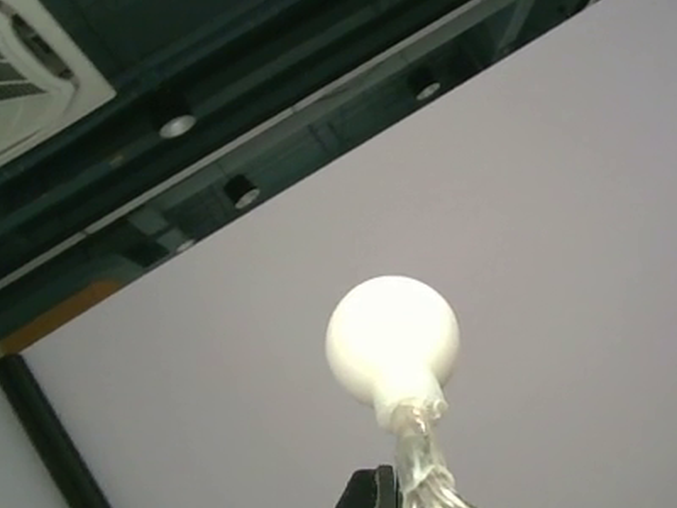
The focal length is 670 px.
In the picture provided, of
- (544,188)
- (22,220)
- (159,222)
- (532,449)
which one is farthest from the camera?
(159,222)

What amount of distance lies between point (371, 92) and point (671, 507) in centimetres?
326.2

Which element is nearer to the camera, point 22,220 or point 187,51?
point 187,51

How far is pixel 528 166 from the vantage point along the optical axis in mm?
824

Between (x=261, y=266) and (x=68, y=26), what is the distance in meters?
1.742

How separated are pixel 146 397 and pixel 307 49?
2543 millimetres

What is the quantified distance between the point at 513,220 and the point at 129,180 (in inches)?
111.31

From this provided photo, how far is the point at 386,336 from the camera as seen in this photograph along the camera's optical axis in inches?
4.21

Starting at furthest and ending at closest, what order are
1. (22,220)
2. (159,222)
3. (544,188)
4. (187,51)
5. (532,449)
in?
(159,222) → (22,220) → (187,51) → (544,188) → (532,449)

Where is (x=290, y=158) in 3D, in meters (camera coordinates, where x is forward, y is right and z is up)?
(3.791, -0.266, 0.538)

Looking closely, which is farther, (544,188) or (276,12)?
(276,12)

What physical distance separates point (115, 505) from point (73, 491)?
4.8cm

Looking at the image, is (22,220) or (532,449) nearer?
(532,449)

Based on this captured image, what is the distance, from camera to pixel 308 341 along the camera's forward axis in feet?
2.596

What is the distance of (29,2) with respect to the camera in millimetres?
1922

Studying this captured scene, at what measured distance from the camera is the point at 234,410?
781 mm

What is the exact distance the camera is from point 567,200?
0.816 metres

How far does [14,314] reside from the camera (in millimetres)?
3497

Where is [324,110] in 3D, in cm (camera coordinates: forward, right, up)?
(361.1, -7.2, 77.1)

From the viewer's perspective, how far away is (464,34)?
3.704 metres

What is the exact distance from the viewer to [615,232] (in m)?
0.809

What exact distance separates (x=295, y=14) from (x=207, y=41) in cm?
45.0

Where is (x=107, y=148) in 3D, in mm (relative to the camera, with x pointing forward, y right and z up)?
(2966, -996, 458)
